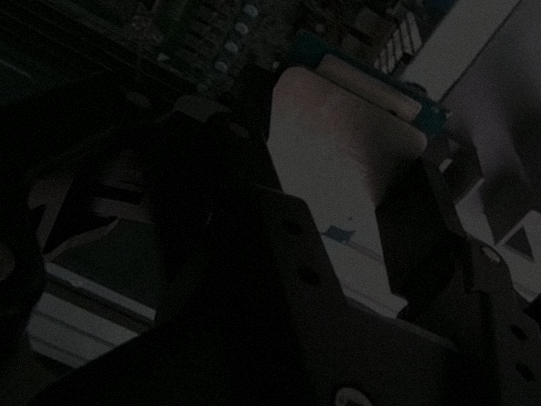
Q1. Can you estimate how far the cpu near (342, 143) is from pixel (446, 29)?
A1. 6.3 cm

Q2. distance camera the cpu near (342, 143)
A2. 14.6 cm

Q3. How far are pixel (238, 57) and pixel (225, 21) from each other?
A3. 2.4 cm

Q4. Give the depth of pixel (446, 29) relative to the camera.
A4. 17.6 cm

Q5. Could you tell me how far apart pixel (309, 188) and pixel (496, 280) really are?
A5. 5.8 cm

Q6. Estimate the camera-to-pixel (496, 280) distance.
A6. 11.3 cm

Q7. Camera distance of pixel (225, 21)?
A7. 33.8 cm

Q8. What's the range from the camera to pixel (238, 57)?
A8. 35.1 cm

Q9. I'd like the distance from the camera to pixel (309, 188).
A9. 15.5 cm

